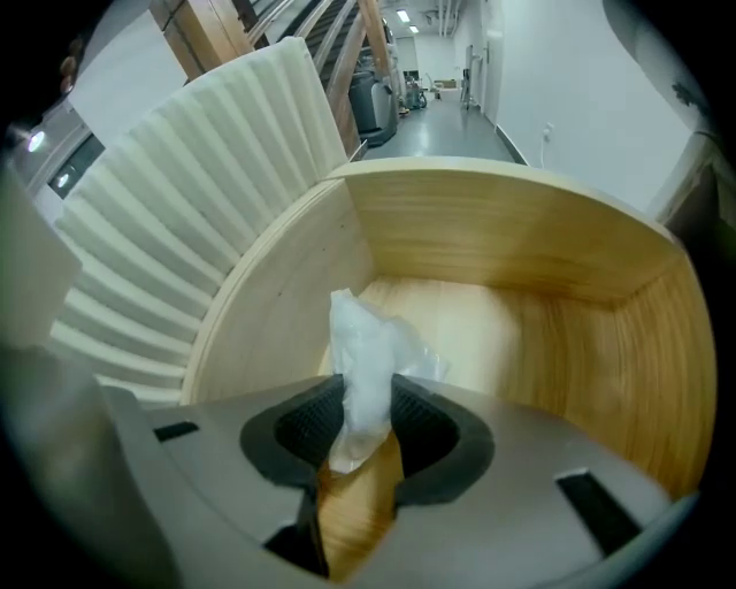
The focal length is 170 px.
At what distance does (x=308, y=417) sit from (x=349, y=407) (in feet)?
0.11

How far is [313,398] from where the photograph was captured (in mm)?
70

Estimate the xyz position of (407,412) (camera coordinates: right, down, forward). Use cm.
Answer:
(1.9, 5.9, 7.6)

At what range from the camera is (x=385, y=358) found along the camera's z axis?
95 millimetres

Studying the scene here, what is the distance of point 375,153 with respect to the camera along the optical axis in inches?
50.51

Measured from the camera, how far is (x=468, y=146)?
3.720 ft

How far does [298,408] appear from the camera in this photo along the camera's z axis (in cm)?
6.1

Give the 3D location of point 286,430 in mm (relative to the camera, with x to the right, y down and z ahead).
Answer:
(-32, 53, 53)

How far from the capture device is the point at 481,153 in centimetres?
106.3

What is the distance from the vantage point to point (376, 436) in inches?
3.62

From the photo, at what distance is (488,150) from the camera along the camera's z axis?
3.536 ft

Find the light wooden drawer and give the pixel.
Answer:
(496, 230)

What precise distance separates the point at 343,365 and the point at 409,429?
5.1 centimetres
